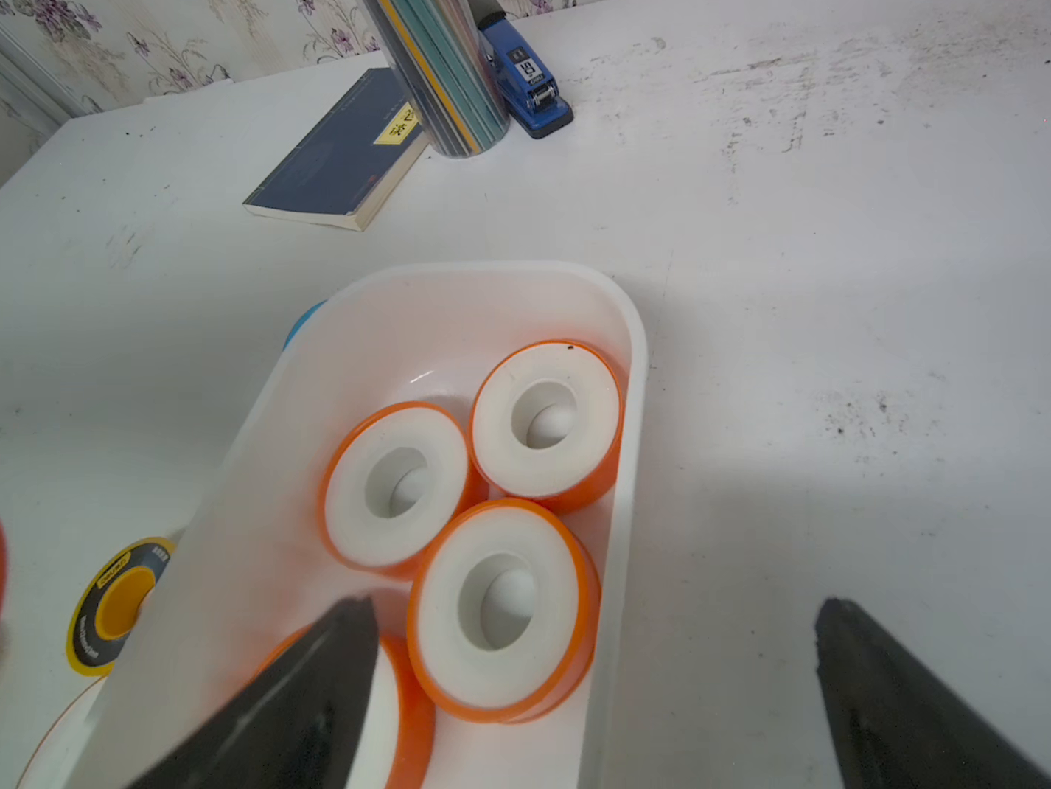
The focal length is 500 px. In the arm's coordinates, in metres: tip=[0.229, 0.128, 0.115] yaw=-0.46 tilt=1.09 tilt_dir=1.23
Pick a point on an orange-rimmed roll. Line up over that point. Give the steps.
Orange-rimmed roll: at (503, 606)
Spot straight below the gripper: (625, 652)
Error right in the picture: about -0.059 m
Error up in the picture: about 0.021 m
Picture right, in the arm's axes = (cos(yaw), sin(yaw)) = (cos(-0.46), sin(-0.46)) = (0.896, -0.444)
Picture up, in the arm's axes = (-sin(yaw), cos(yaw)) = (0.444, 0.896)
Move = error right * picture right + error up * picture up = -0.059 * (0.896, -0.444) + 0.021 * (0.444, 0.896) = (-0.044, 0.045) m
Goal = tip + move = (0.229, 0.128) + (-0.044, 0.045) = (0.185, 0.173) m
Length of the move = sqrt((-0.044)^2 + 0.045^2) = 0.063 m
Lined up to begin with (within 0.02 m)? 0.063 >= 0.02, so no
